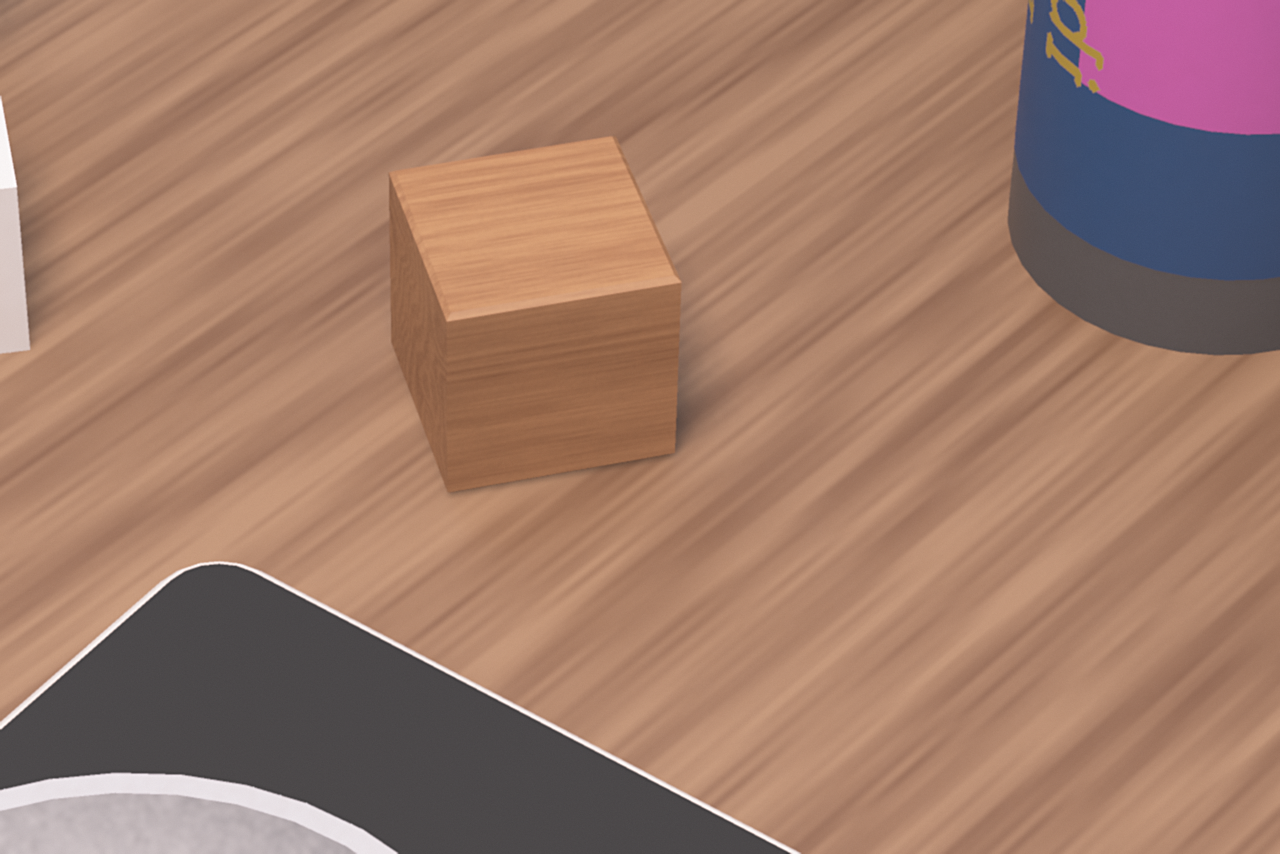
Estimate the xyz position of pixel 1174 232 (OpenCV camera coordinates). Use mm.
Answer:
(80, -29, 697)

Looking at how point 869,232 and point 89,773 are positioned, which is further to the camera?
point 869,232

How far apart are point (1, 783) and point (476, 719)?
65mm

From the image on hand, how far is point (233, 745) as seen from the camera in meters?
0.633

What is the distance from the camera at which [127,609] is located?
26.15 inches

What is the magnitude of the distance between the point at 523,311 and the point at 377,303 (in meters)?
0.057

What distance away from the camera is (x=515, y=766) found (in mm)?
632

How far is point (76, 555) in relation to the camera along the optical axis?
67.2cm

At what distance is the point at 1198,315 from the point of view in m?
0.706

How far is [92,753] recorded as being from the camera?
63.2 centimetres

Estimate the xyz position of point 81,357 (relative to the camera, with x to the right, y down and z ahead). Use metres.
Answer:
(-0.084, -0.010, 0.704)

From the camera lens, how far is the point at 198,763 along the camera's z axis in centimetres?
63.1

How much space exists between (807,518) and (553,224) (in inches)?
2.23

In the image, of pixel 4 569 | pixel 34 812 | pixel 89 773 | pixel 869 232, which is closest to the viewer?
pixel 34 812

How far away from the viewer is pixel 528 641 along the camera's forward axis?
66.1 cm

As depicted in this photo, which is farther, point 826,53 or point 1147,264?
point 826,53

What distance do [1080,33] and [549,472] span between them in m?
0.101
